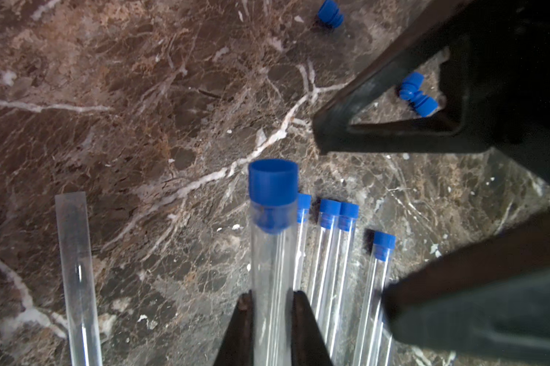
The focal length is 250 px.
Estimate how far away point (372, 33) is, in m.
0.230
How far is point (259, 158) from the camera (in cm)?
19.2
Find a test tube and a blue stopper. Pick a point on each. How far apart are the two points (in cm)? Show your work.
Test tube: pixel (269, 337), depth ≈ 7.1 cm
Blue stopper: pixel (330, 17), depth ≈ 20.9 cm
Offset in the image plane ≈ 17.2 cm
Depth offset = 20.9 - 7.1 = 13.8 cm
Straight-line distance = √(offset in the image plane² + depth offset²) = √(17.2² + 13.8²) = 22.1 cm
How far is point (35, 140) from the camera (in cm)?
15.8
